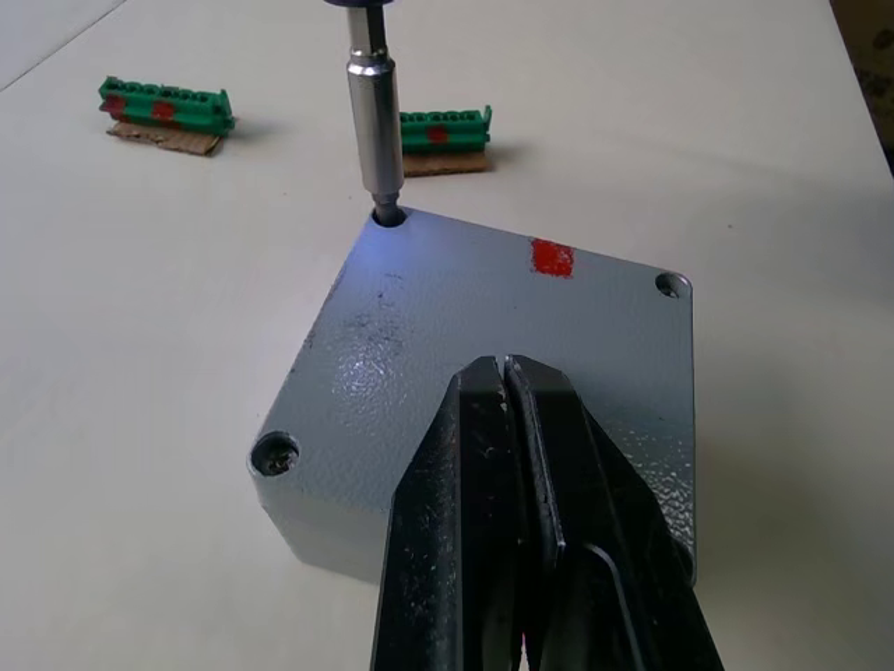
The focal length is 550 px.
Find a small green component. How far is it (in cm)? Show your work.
Pixel: (426, 132)
Opposite edges: (445, 112), (449, 151)
Apparent span = √((449 - 445)² + (151 - 112)²) = 39 px
Actual span ≈ 1.5 cm
Depth = focal length × actual span / apparent span = 550 × 1.5 / 39 = 21.2 cm
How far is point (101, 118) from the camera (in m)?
0.225
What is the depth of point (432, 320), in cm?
11.5
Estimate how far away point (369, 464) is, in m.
0.096
